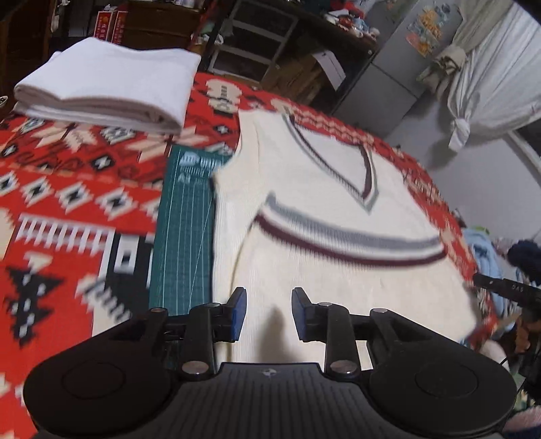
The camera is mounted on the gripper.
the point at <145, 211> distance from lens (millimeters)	198
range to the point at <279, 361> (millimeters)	167
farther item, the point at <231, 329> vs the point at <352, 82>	point at <352, 82>
